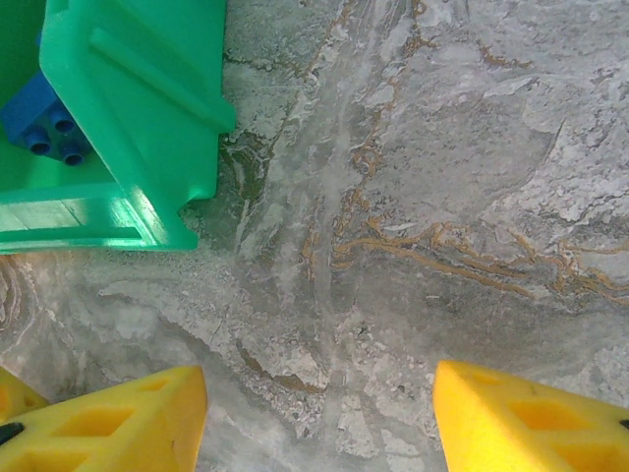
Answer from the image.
Which direction of camera yaw, left or right, would take the small blue plastic brick seen at x=35, y=120 farther from the middle of the image? -> Right
Which border of the frame, left or right, lies furthest from the green container seen at x=134, y=66? -> Right
Hit the small blue plastic brick seen at x=35, y=120 from its right side, as seen in the image: would it move toward the picture's middle? -> No
Would the green container seen at x=134, y=66 be on the left or right hand side of a person looking over the camera's shoulder? -> Left
